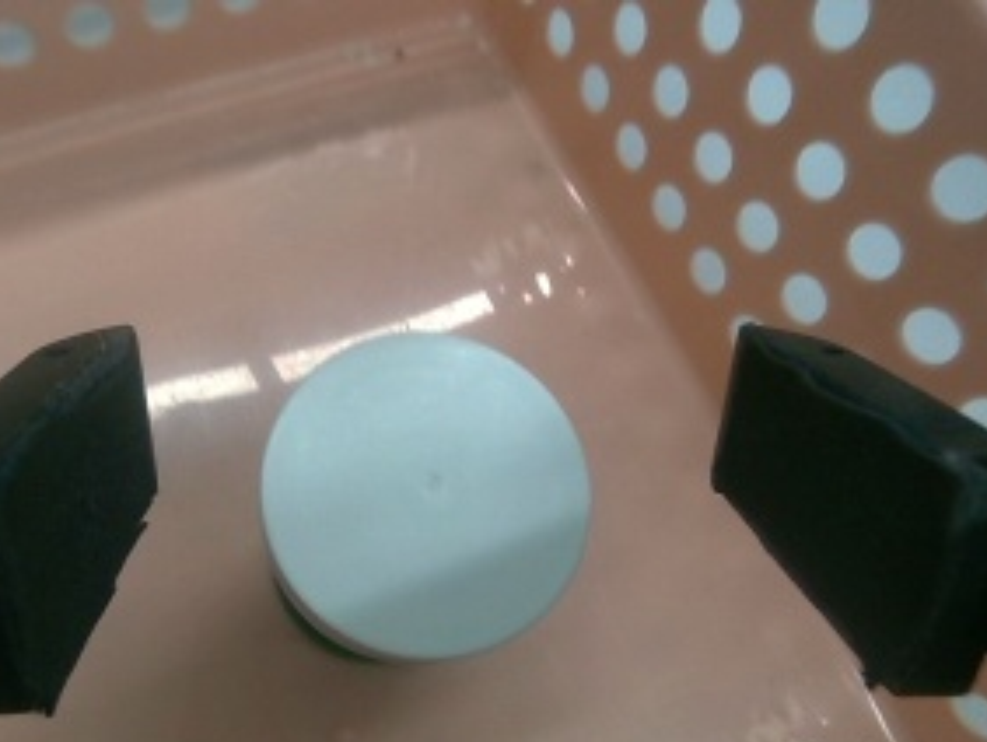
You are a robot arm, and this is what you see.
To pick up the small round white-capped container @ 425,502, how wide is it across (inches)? 1.6 inches
